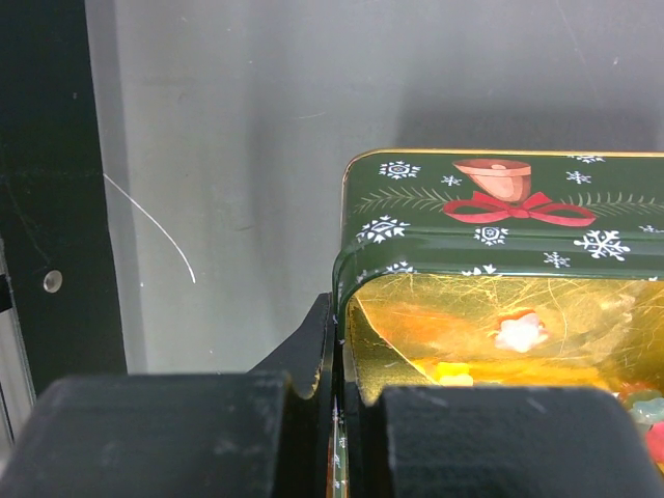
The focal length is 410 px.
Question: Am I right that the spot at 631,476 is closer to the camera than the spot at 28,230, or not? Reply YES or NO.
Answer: YES

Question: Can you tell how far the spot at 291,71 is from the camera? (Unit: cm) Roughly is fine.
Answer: 18

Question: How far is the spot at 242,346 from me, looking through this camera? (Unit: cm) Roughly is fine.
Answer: 22

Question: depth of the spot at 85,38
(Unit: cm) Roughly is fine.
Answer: 15

